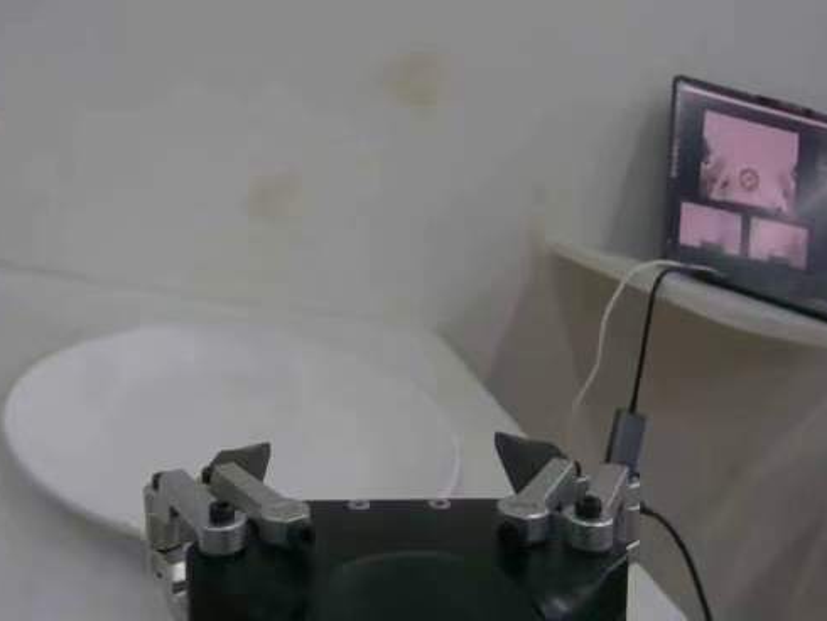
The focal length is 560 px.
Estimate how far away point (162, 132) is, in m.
0.675
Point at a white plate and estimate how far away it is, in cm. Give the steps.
Position in the image: (151, 397)
Opposite edges: (11, 449), (428, 394)
Size in pixels = √((428 − 11)² + (449 − 394)²) = 421 px
True size ≈ 30.7 cm
Distance from the camera = focal length × true size / size in pixels = 560 × 30.7 / 421 = 40.8 cm
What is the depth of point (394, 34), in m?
0.689
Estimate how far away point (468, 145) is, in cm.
74.2
